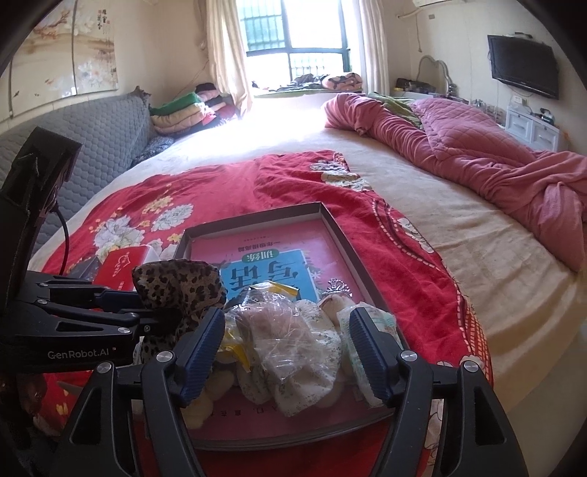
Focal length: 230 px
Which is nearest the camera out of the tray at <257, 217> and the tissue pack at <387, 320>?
the tissue pack
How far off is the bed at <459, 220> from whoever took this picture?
325mm
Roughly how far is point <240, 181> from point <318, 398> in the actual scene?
521mm
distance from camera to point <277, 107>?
2415mm
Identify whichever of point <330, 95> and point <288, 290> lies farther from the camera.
point <330, 95>
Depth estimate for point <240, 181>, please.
543mm
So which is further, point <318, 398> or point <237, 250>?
point <237, 250>
